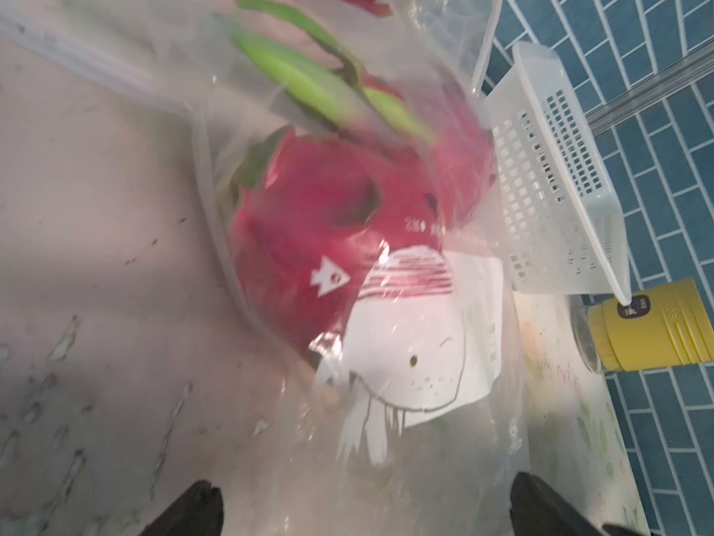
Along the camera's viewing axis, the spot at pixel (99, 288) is 5.3 in out.
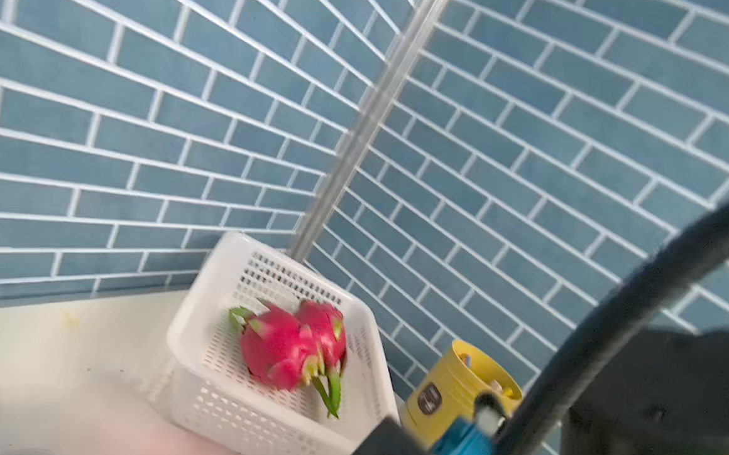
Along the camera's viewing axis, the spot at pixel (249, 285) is 25.6 in out.
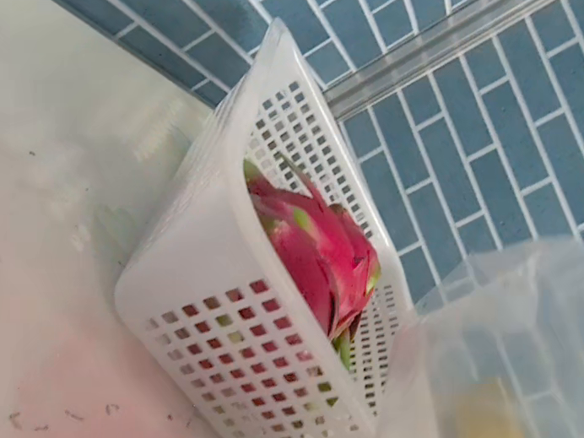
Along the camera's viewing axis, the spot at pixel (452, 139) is 27.9 in out.
